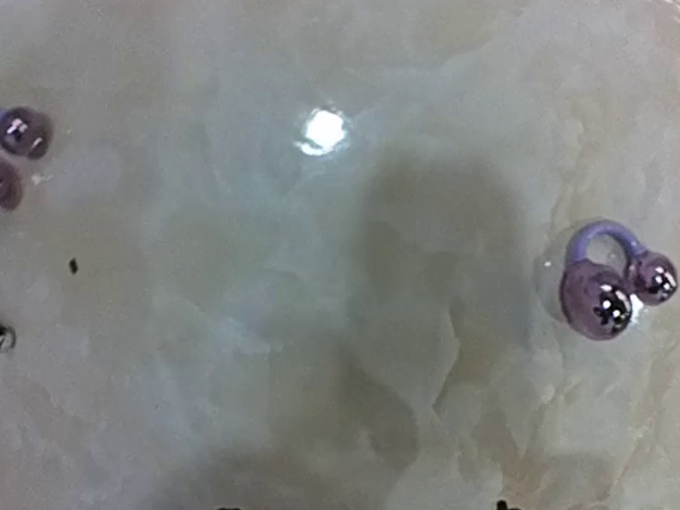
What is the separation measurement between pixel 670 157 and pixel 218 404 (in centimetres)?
13.2

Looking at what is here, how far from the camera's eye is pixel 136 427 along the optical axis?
12.7cm

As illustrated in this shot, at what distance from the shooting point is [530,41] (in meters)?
0.107

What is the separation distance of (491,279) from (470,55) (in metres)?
0.053

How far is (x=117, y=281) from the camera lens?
4.80 inches

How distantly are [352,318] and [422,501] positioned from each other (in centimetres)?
5.5

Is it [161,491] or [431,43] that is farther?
[161,491]

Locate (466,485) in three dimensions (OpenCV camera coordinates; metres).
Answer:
(0.033, 0.061, 0.122)

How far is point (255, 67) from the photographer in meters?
0.113

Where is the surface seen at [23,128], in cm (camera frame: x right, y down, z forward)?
(-8.2, -3.3, 11.1)

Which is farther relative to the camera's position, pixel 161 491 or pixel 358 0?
pixel 161 491

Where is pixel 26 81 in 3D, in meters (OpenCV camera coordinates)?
(-0.087, -0.048, 0.117)

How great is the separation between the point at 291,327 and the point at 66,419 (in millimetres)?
76

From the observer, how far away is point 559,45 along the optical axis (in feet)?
0.349

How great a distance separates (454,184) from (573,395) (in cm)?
6.2

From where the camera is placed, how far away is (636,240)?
0.109 meters

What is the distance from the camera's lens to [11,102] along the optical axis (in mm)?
118

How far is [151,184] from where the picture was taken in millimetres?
118

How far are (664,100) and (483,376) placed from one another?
84mm

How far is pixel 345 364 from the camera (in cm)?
12.0
